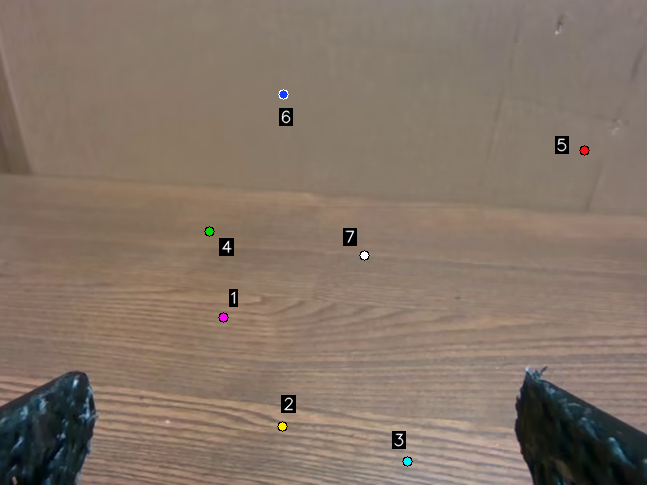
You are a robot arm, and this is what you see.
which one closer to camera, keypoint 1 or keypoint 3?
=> Keypoint 3.
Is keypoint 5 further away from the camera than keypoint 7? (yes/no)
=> Yes.
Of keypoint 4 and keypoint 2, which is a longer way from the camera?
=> Keypoint 4.
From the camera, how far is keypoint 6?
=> 22.7 in.
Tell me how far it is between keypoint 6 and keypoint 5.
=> 15.6 in.
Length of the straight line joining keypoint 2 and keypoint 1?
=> 5.0 in.
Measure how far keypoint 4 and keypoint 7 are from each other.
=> 7.4 in.
